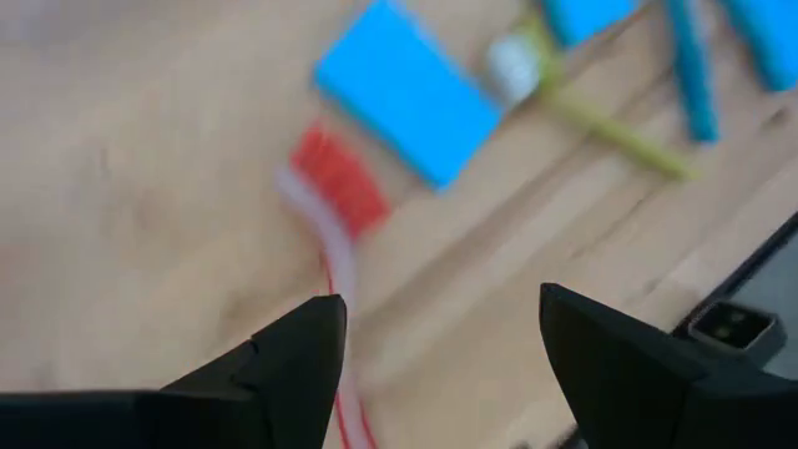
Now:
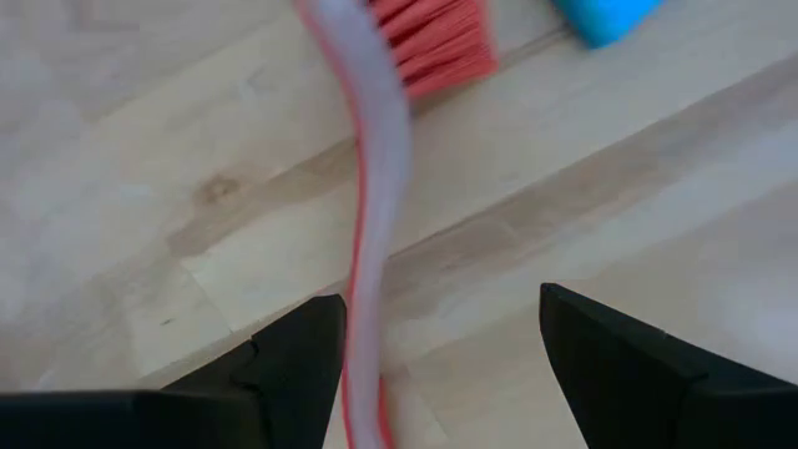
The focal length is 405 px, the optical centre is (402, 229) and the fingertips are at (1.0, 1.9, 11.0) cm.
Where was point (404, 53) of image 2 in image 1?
[336, 204]
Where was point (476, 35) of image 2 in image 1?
[372, 198]
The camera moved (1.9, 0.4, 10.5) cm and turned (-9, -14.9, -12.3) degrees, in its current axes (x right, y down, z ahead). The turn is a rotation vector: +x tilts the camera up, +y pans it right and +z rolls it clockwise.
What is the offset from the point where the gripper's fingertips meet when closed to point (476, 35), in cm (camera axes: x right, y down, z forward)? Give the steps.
Same point in image 1: (372, 198)
Lens distortion: small
Corrected for the turn = (372, 198) rotated by (9, 14.9, 12.3) degrees = (493, 137)
Shift in y = 137 - 35 = 102 px
Pixels from centre = 137 - 229 = -92 px
Depth = (focal length · move down - pixels from centre · move ahead) / shift = (405 · 0.4 - (-92) · 10.5) / 102 = (162 - (-966)) / 102 = 1128 / 102 = 11.1 cm
Right of the camera = (x - centre x) · depth / focal length = (476 - 402) · 11.1 / 405 = 2.0 cm
Down from the camera = (y - centre y) · depth / focal length = (35 - 229) · 11.1 / 405 = -5.3 cm
From the fingertips = (right, down, depth) - fingertips = (2.0, -5.3, 11.1) - (1.0, 1.9, 11.0) = (1.0, -7.2, 0.1) cm
Between the fingers? no
